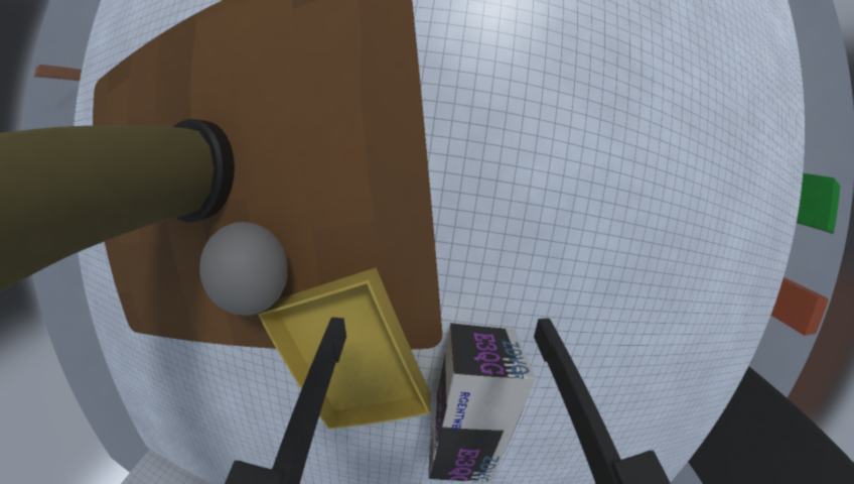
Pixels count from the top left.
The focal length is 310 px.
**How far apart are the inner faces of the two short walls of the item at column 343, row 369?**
About 12.6 cm

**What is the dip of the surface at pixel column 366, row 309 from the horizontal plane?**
About 0°

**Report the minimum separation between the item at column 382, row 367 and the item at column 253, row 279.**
About 0.5 cm

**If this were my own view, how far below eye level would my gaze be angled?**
About 76°

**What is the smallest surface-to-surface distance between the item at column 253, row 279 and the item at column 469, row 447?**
About 12.9 cm

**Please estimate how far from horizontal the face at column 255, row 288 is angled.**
About 48°

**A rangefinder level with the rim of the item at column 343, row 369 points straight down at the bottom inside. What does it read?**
About 2.5 cm

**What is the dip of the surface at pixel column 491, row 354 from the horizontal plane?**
About 90°

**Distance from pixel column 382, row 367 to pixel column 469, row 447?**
About 10.2 cm

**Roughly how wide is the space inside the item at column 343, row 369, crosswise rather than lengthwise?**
About 9.8 cm

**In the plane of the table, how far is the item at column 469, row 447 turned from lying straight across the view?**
About 83°

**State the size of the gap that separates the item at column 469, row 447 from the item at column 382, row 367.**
About 0.5 cm

